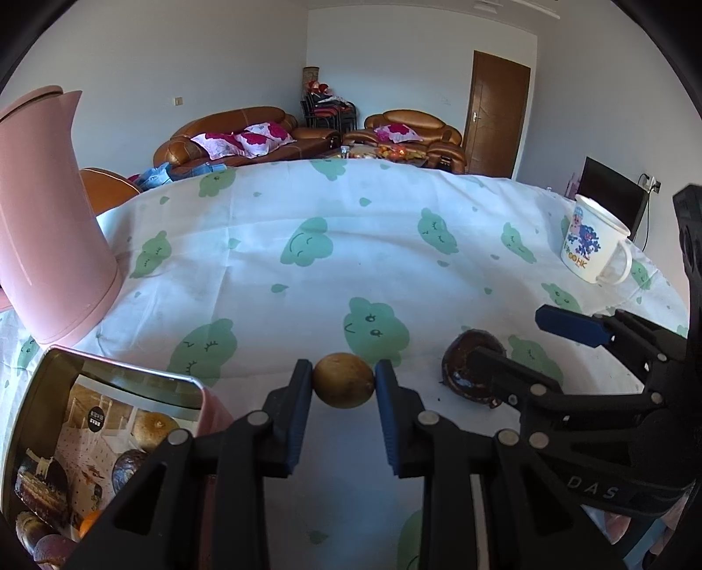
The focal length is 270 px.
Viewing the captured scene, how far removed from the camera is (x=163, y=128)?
1.676 meters

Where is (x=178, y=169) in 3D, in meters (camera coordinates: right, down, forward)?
(-1.204, -0.948, 1.515)

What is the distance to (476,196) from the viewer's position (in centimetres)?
30.0

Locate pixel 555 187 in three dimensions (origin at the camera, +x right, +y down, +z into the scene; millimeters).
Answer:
(2376, -1264, 2113)

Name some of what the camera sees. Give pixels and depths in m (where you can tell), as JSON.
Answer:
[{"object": "brown door", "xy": [498, 114], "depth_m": 2.707}, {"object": "tablecloth", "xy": [351, 246], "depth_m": 0.253}, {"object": "tin", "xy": [57, 373]}, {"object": "small yellow-brown fruit", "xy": [344, 387], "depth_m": 0.107}]

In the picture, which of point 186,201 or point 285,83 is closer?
point 186,201

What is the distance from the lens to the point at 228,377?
0.147 m

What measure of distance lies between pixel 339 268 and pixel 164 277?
0.167 meters

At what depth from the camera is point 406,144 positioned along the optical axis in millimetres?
2619

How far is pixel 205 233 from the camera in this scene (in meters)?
0.246

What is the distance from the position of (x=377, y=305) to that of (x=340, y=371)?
97 mm

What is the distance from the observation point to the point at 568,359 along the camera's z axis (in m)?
0.160

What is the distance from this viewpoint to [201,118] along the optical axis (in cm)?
188.3

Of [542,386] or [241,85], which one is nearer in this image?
[542,386]

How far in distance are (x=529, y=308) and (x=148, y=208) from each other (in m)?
0.417

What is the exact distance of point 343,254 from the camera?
24.5 cm

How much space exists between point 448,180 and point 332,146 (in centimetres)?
310.6

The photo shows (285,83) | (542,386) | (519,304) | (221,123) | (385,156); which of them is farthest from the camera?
(285,83)
